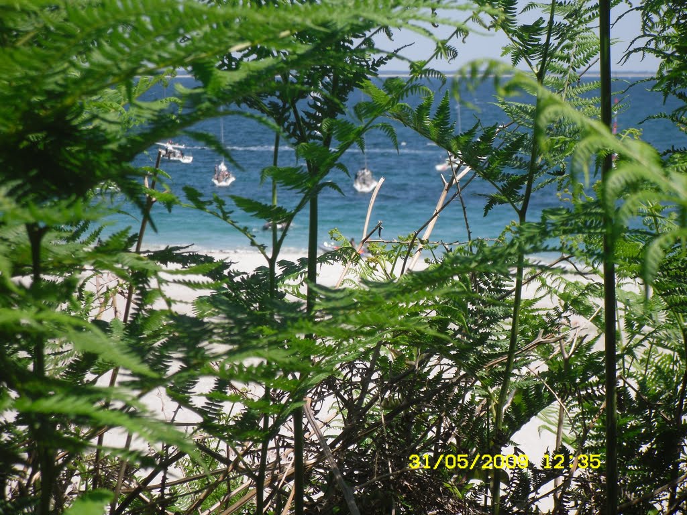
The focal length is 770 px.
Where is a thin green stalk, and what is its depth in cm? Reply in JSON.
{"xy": [125, 320], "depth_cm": 137.6}
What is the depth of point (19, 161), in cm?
97.3
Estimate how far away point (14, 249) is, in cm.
100.8
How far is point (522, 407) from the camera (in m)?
1.54
